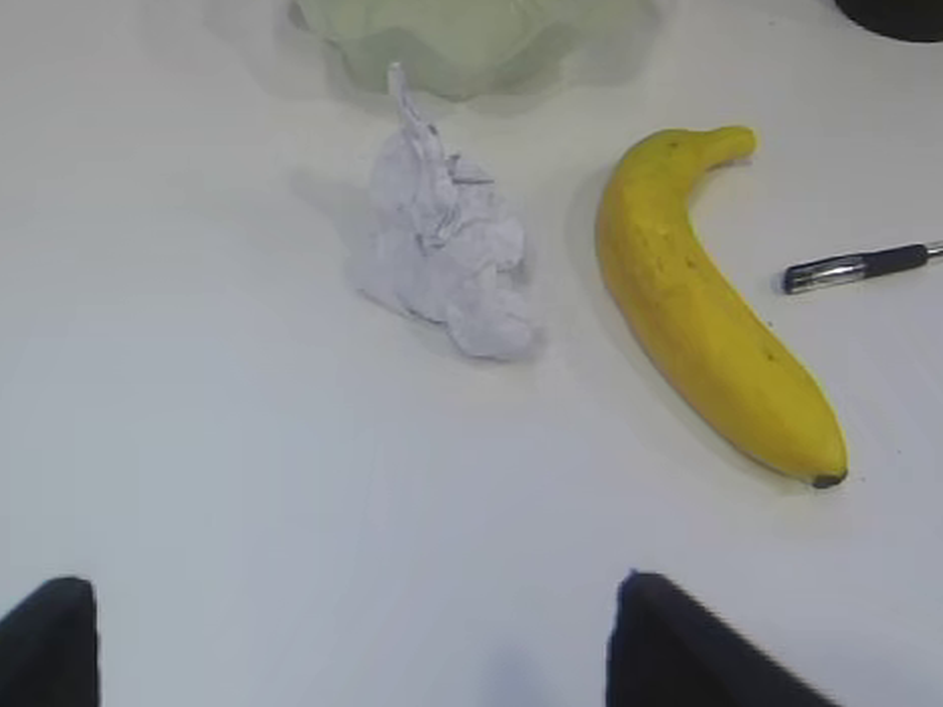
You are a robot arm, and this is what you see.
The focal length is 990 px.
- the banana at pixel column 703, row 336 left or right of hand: Right
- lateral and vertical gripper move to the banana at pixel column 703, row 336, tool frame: 139 millimeters right, then 49 millimeters down
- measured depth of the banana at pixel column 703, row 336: 387 millimeters
